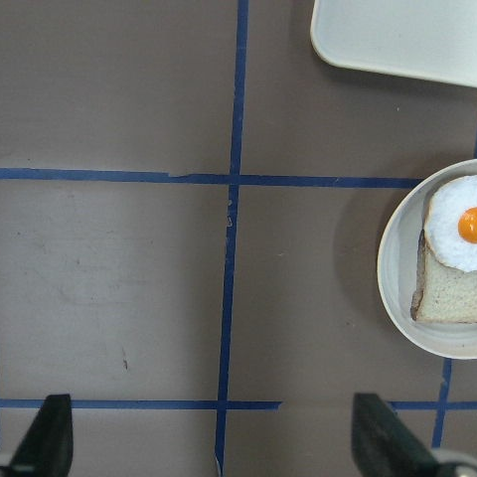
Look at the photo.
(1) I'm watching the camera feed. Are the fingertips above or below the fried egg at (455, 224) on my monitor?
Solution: below
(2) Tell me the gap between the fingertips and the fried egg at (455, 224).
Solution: 38.2 centimetres
